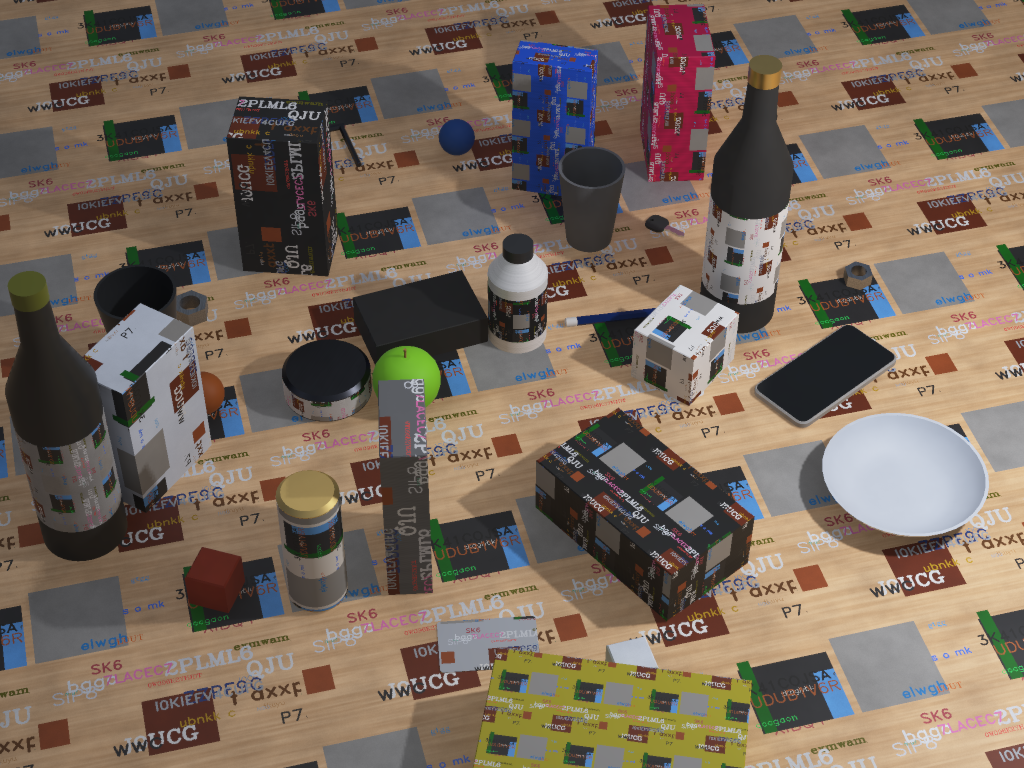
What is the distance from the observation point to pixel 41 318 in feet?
5.03

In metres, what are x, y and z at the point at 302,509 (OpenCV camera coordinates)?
(-0.173, 0.103, 1.577)

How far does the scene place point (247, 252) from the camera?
1960 millimetres

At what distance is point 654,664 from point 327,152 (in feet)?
2.11

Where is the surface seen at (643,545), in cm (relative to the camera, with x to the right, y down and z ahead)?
(11.3, 13.8, 164.1)

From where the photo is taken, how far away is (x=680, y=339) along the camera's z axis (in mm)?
1820

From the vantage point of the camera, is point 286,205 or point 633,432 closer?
point 633,432

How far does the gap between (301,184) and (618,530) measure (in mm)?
500

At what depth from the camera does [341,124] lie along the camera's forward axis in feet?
7.03

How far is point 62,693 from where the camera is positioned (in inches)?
63.35

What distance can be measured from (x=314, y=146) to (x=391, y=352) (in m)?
0.22

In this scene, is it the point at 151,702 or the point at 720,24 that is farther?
the point at 720,24

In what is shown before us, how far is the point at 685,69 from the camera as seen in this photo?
1.98m

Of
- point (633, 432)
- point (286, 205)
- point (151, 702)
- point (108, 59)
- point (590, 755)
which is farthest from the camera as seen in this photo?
point (108, 59)

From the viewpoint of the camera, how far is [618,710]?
152.9 cm

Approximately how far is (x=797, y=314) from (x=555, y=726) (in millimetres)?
599

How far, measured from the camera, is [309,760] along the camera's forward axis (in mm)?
1564
